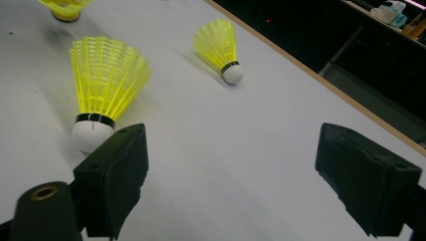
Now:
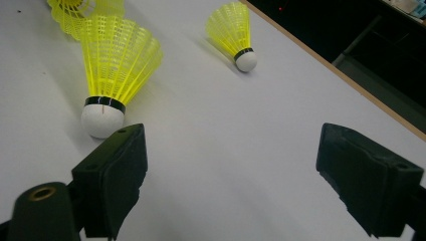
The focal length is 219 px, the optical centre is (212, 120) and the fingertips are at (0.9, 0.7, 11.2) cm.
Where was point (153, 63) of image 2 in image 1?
[141, 80]
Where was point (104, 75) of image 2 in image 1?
[95, 93]
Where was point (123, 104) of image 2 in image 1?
[112, 120]
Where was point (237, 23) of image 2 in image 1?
[223, 38]
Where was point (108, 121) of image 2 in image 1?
[97, 136]
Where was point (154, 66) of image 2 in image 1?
[142, 82]
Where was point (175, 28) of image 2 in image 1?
[163, 45]
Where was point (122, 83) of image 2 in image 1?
[111, 100]
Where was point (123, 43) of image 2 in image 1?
[111, 62]
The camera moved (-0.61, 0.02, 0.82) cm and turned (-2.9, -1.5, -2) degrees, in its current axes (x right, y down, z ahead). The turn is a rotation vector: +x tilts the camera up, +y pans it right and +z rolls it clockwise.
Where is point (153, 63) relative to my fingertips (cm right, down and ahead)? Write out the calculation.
Same point in image 1: (141, 80)
Lens distortion: small
Corrected for the turn = (141, 80) rotated by (2.9, 1.5, 2) degrees = (148, 66)
Shift in x = 148 − 153 = -5 px, too small to triangulate
Estimated depth ≈ 17.3 cm
Right of the camera = (x − centre x) × depth ÷ focal length = (153 − 212) × 17.3 ÷ 219 = -4.7 cm
Down from the camera = (y − centre y) × depth ÷ focal length = (63 − 120) × 17.3 ÷ 219 = -4.5 cm
Offset = (right, down, depth) − fingertips = (-4.7, -4.5, 17.3) − (0.9, 0.7, 11.2) = (-5.6, -5.2, 6.1) cm
Between the fingers? no
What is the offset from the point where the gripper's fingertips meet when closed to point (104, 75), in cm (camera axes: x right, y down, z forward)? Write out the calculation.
Same point in image 1: (95, 93)
Lens distortion: small
Corrected for the turn = (95, 93) rotated by (2.9, 1.5, 2) degrees = (103, 78)
Shift in y = 78 − 75 = 3 px, too small to triangulate
Estimated depth ≈ 15.1 cm
Right of the camera = (x − centre x) × depth ÷ focal length = (104 − 212) × 15.1 ÷ 219 = -7.4 cm
Down from the camera = (y − centre y) × depth ÷ focal length = (75 − 120) × 15.1 ÷ 219 = -3.1 cm
Offset = (right, down, depth) − fingertips = (-7.4, -3.1, 15.1) − (0.9, 0.7, 11.2) = (-8.3, -3.8, 3.9) cm
Between the fingers? no
